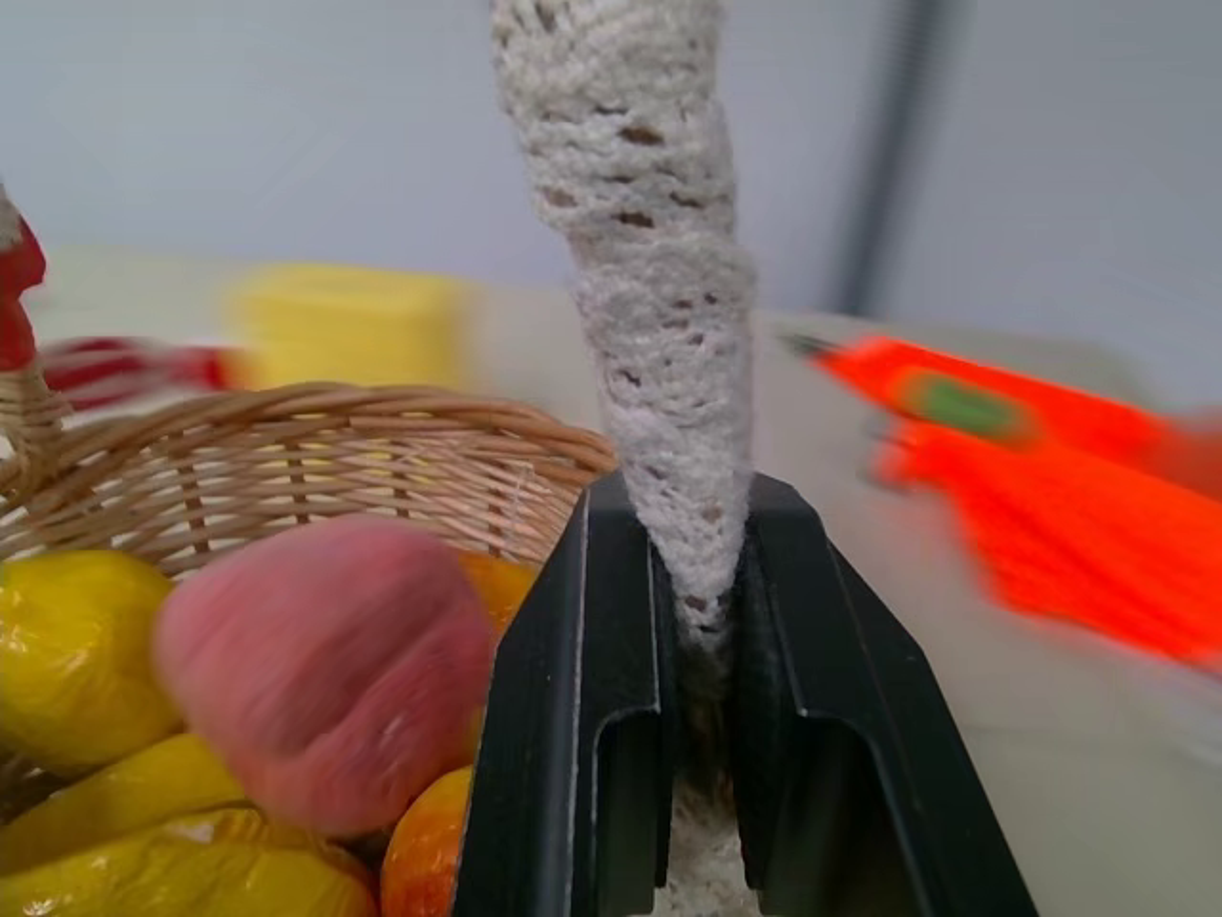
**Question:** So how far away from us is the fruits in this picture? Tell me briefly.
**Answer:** 0.147 metres or so.

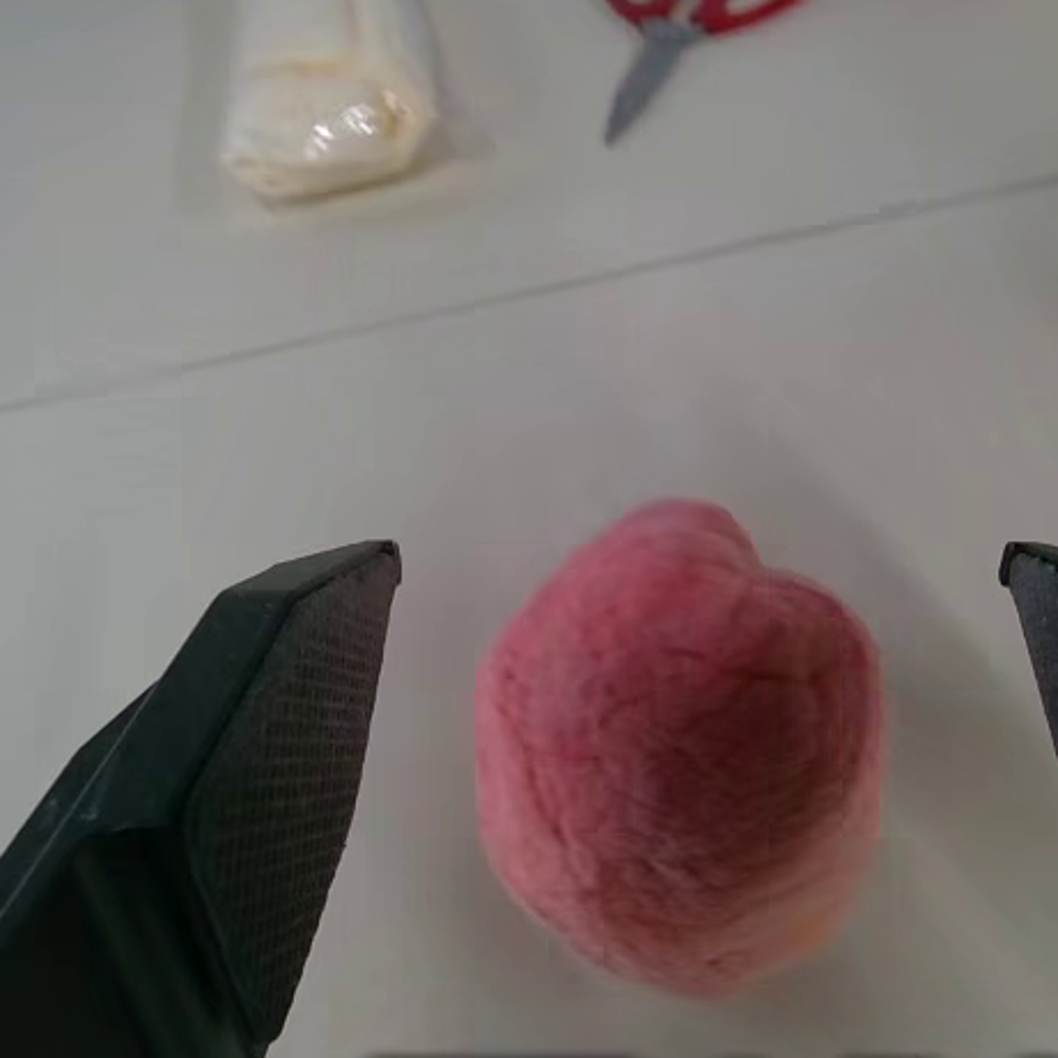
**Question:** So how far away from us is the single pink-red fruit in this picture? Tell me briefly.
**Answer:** 0.108 metres or so.

